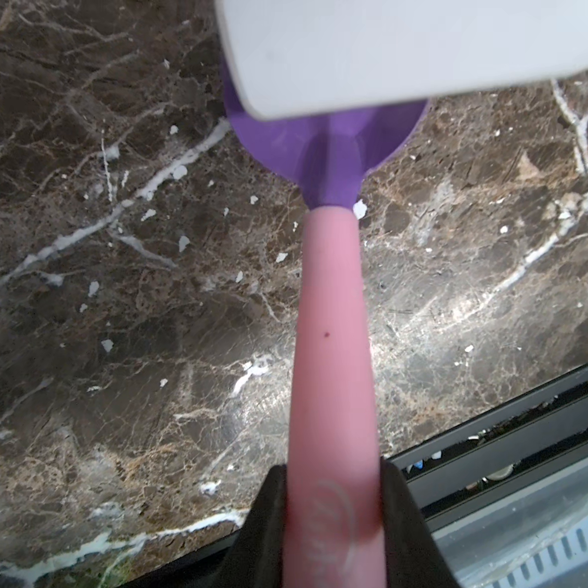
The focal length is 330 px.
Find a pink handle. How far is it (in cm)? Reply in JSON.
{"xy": [332, 559], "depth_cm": 6.9}
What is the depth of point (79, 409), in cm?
19.2
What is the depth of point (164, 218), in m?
0.184
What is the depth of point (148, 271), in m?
0.187
